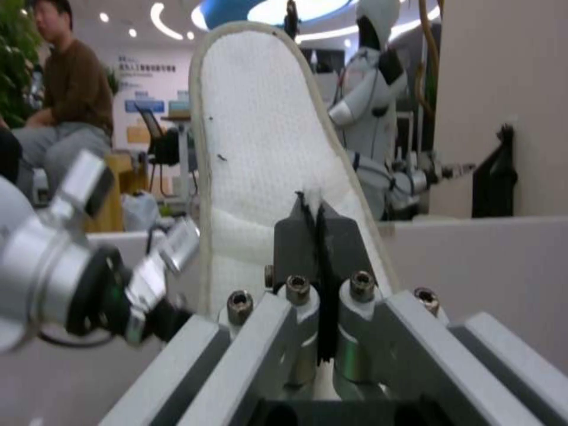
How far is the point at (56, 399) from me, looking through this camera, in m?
0.639 m

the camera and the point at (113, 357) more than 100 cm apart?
no

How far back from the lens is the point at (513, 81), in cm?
134.8 cm

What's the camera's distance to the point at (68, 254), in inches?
9.7 in

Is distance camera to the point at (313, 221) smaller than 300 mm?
yes

